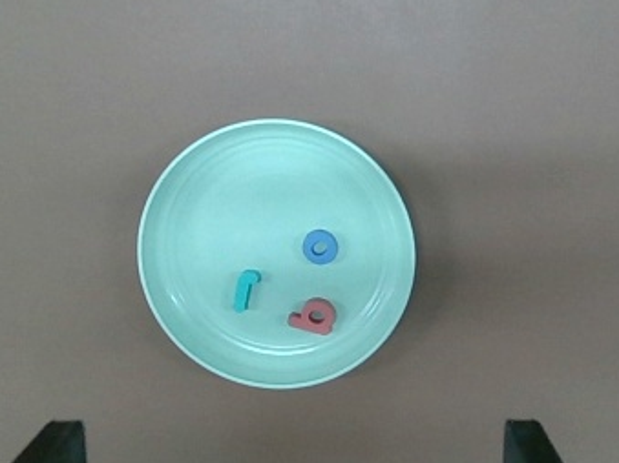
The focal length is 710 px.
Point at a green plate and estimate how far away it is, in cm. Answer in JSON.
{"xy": [236, 205], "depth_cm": 51.7}
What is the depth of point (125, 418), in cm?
55.2
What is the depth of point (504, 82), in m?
0.499
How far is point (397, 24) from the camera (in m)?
0.496
